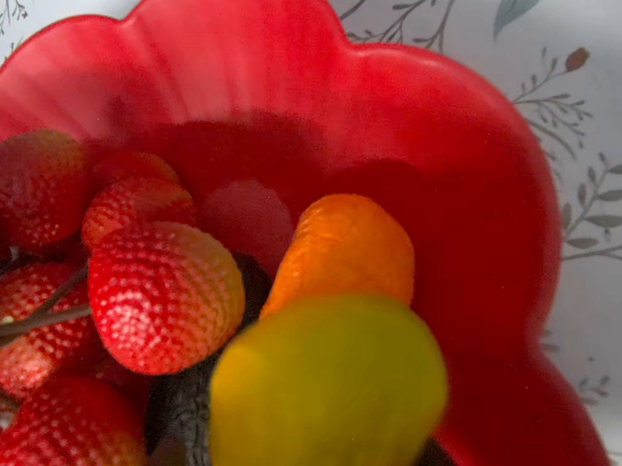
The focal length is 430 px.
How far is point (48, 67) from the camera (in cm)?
16.9
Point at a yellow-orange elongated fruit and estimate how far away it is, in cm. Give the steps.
Position in the image: (328, 381)
Opposite edges: (211, 450), (420, 450)
Size in the image = 420 − 211 = 209 px
Actual size ≈ 4.1 cm
Distance from the camera = focal length × actual size / size in the image = 430 × 4.1 / 209 = 8.4 cm
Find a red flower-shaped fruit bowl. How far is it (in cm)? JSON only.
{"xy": [227, 81], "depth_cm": 16.0}
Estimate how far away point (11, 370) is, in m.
0.112
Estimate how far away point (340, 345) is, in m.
0.085
